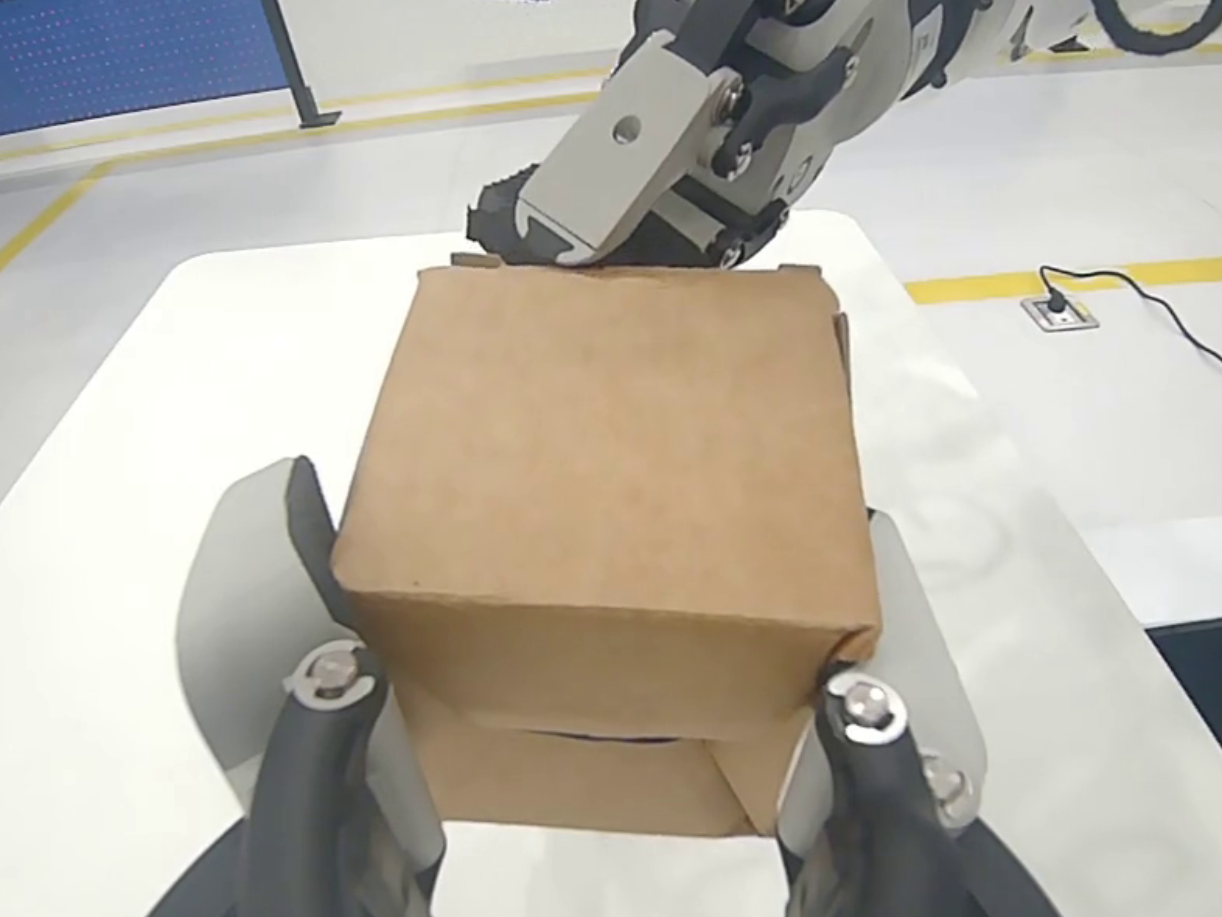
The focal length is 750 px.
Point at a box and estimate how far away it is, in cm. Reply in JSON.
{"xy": [608, 561], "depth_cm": 9.8}
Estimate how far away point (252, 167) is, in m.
2.61
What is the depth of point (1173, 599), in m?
0.62
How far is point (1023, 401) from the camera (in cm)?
138.2
